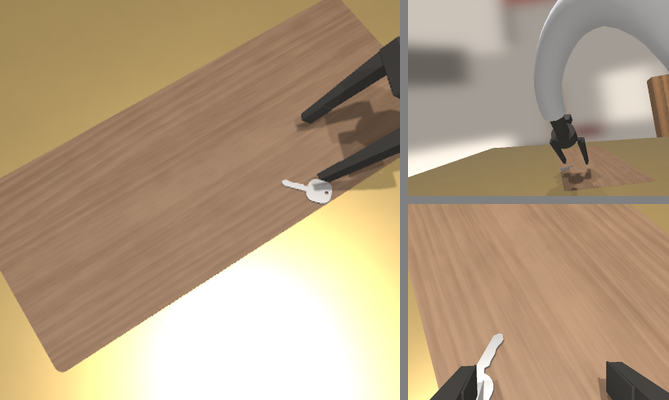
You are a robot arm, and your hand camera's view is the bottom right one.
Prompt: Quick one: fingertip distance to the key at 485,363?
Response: 0.043 m

